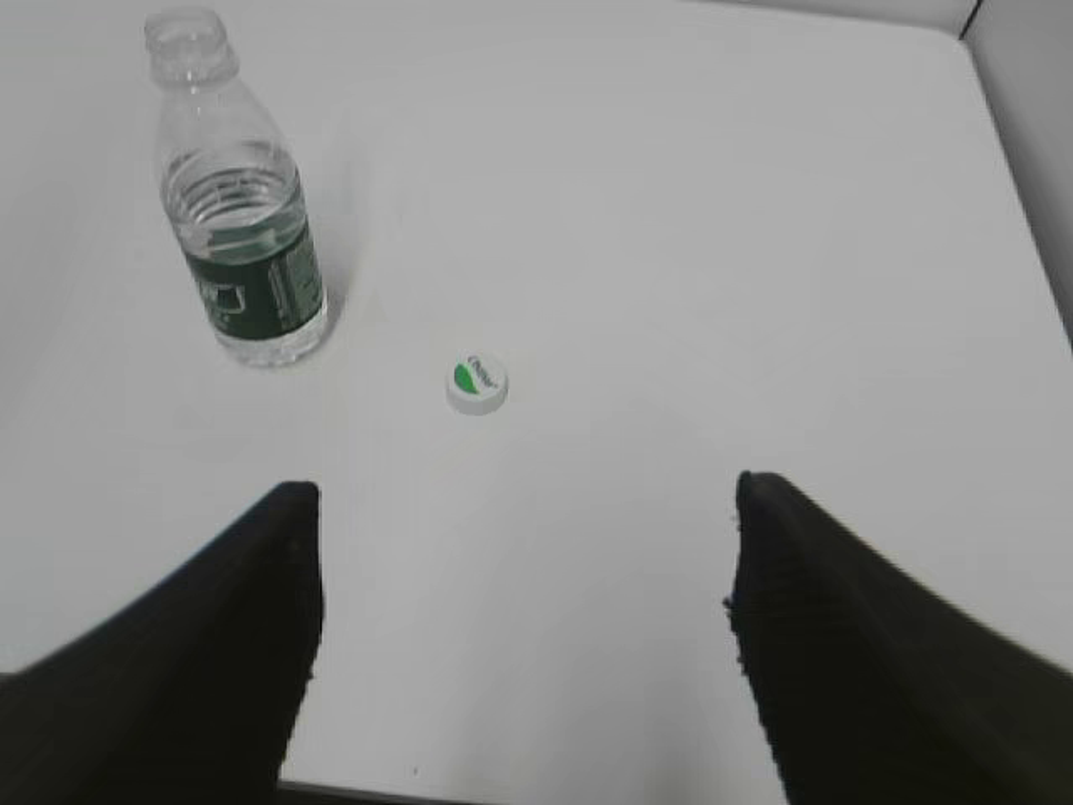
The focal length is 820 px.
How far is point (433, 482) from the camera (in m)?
0.390
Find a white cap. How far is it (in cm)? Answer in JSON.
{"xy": [478, 376], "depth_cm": 41.5}
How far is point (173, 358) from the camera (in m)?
0.423
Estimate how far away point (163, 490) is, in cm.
37.9
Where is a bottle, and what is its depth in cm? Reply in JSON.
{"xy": [228, 180], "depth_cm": 34.9}
